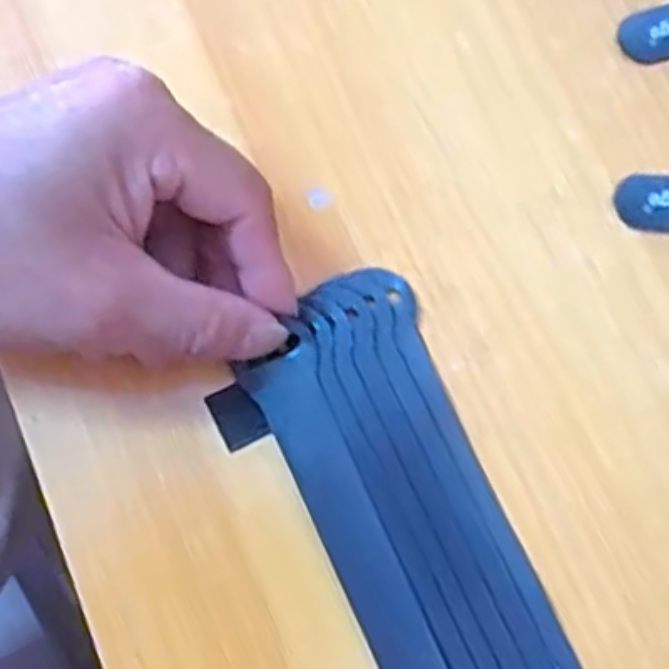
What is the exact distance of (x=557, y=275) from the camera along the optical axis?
0.30 metres

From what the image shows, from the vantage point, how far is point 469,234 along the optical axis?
11.93 inches

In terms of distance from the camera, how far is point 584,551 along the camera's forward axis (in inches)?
11.26

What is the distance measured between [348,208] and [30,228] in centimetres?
10.6

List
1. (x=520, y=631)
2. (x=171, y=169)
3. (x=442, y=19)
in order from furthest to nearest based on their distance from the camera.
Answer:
1. (x=442, y=19)
2. (x=520, y=631)
3. (x=171, y=169)

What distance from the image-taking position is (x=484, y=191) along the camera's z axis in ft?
1.00

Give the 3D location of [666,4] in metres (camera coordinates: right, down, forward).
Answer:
(0.117, -0.117, 0.317)

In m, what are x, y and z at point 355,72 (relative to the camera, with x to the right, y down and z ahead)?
(0.007, -0.089, 0.309)

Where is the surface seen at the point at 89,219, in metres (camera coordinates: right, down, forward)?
(-0.062, -0.030, 0.239)

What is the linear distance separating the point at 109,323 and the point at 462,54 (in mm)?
150

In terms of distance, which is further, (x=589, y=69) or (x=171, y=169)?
(x=589, y=69)

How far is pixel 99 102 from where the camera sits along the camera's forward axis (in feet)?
0.77

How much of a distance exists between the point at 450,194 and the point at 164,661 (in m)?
0.17

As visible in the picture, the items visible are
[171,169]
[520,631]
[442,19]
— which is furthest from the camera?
[442,19]

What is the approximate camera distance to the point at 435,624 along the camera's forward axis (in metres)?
0.28

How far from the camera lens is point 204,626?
0.29 meters

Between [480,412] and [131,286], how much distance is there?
11.6 centimetres

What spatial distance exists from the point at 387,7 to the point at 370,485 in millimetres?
160

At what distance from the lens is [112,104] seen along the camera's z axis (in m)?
0.23

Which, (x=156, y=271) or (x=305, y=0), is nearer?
(x=156, y=271)

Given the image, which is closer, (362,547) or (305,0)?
(362,547)

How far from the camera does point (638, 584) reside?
11.14 inches

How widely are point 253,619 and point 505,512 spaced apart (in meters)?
0.08
